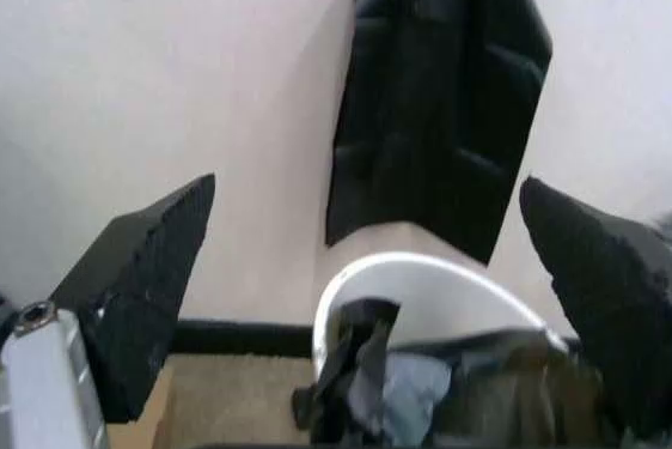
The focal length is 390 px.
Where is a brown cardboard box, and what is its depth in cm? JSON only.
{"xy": [139, 443], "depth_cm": 45.4}
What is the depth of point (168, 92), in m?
0.502
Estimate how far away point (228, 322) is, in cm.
63.2
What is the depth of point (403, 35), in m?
0.492
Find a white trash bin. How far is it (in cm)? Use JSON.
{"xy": [447, 301], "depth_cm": 46.1}
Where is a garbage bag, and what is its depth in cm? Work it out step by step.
Position in the image: (450, 54)
Opposite edges: (350, 64), (539, 91)
Span in pixels = √((539 - 350)² + (91 - 64)²) = 191 px
Actual span ≈ 24.9 cm
Depth = focal length × actual span / span in pixels = 390 × 24.9 / 191 = 50.8 cm
